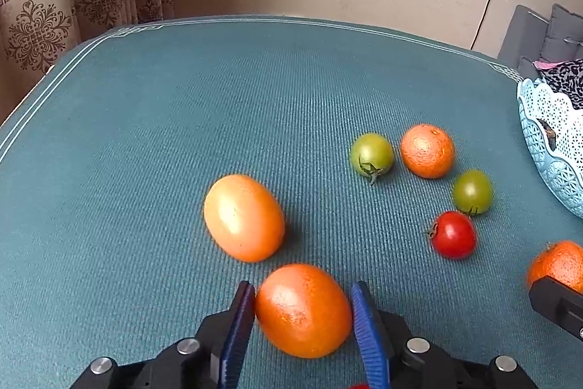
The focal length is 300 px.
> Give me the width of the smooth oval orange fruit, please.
About 1.6 in.
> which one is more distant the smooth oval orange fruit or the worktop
The worktop.
